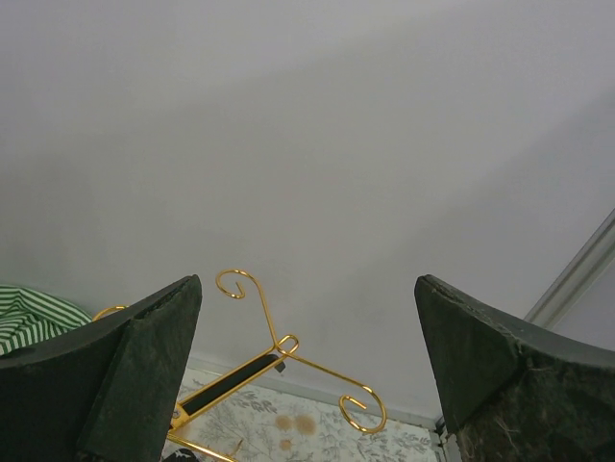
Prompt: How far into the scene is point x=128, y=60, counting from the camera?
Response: Maybe 18.1 inches.

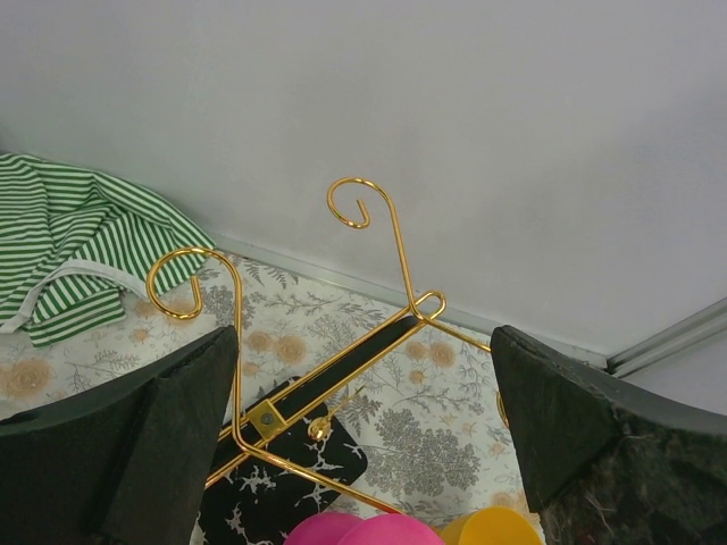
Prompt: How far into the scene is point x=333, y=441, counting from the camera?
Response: Maybe 20.2 inches.

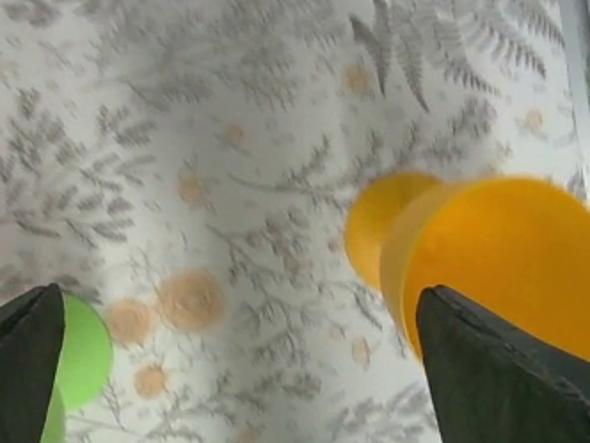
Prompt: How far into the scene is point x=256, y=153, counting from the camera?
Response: Maybe 16.2 inches.

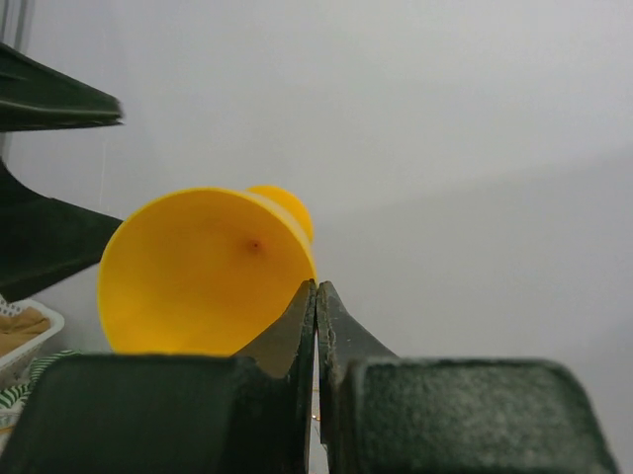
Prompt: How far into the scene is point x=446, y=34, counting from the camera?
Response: Maybe 18.9 inches.

